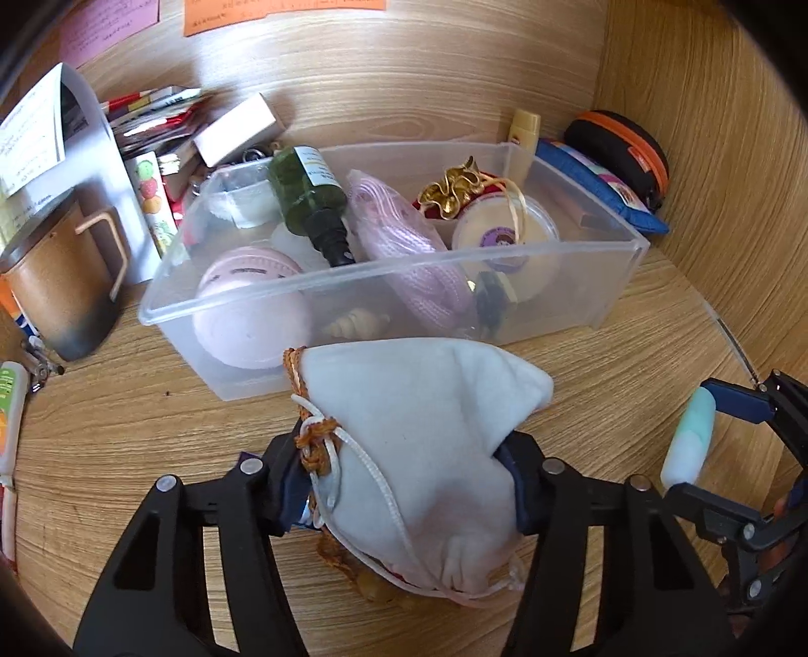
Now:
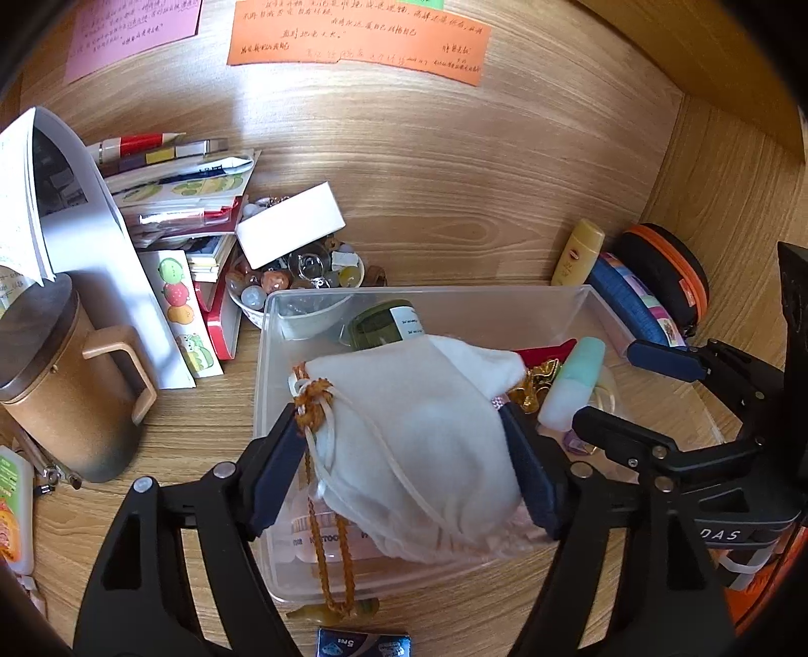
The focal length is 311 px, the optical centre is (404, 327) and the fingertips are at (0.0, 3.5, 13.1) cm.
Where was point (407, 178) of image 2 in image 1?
[338, 91]
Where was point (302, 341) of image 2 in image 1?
[253, 228]
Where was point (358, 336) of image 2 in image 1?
[280, 187]
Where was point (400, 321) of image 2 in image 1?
[302, 155]
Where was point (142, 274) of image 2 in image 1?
[125, 174]
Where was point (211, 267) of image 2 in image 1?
[174, 161]
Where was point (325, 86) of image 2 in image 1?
[259, 35]
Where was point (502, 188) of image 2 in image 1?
[429, 88]
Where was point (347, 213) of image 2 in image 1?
[290, 126]
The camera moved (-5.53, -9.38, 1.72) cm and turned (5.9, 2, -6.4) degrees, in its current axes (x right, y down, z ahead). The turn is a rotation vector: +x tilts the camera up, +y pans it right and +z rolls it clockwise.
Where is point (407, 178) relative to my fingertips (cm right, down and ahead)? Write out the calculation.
In image 1: (338, 91)
Lens distortion: too large to triangulate
Estimated depth ≈ 25.6 cm
Right of the camera ≈ 0.3 cm
Down from the camera ≈ -13.3 cm
From the fingertips = (right, down, depth) - fingertips = (0.3, -13.3, 25.6) - (0.0, 3.5, 13.1) = (0.3, -16.8, 12.5) cm
Between the fingers? no
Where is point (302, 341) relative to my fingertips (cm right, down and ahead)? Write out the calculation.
In image 1: (253, 228)
Lens distortion: too large to triangulate
Estimated depth ≈ 21.3 cm
Right of the camera ≈ -7.2 cm
Down from the camera ≈ 1.0 cm
From the fingertips = (right, down, depth) - fingertips = (-7.2, 1.0, 21.3) - (0.0, 3.5, 13.1) = (-7.2, -2.5, 8.2) cm
Between the fingers? no
